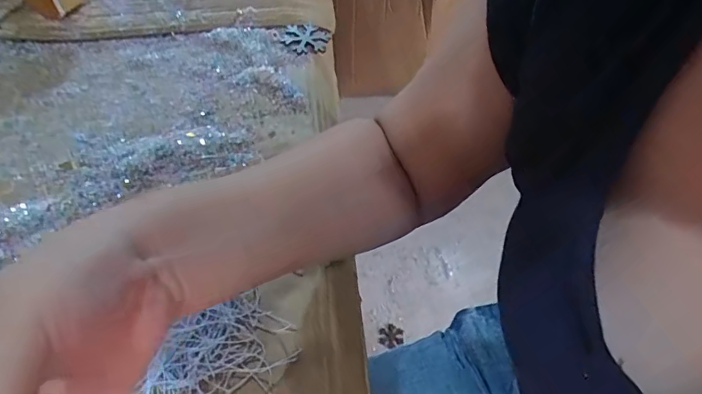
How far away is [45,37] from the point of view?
1.790 ft

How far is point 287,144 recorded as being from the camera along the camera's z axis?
1.508 ft

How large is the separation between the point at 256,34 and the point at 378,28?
0.896 meters

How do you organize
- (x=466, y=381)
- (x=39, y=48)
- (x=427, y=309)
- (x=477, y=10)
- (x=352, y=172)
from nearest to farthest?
(x=352, y=172) → (x=466, y=381) → (x=39, y=48) → (x=427, y=309) → (x=477, y=10)

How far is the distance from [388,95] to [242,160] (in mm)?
1154

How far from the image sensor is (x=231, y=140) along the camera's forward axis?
45.4cm

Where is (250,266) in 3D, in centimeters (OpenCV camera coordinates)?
(-5.4, 3.7, 25.8)

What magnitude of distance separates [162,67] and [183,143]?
0.444 ft

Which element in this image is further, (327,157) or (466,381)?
(466,381)

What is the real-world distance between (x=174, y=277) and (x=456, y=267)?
3.358ft

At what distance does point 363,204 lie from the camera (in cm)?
30.5

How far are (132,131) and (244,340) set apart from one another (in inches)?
9.91

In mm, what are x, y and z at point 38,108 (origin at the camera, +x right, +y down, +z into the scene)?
(-320, -91, 496)

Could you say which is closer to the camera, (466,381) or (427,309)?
(466,381)

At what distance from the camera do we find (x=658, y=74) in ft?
0.617

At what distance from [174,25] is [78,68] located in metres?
0.114

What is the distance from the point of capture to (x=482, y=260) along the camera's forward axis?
1.194 metres

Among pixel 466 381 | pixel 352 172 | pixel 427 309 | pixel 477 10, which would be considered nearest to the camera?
pixel 352 172

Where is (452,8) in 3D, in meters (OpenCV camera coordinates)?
(0.268, -0.499, 1.278)

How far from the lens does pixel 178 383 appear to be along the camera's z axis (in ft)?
1.027

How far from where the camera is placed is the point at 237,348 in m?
0.329

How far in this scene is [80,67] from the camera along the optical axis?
1.728 feet

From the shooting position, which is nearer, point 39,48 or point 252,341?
point 252,341
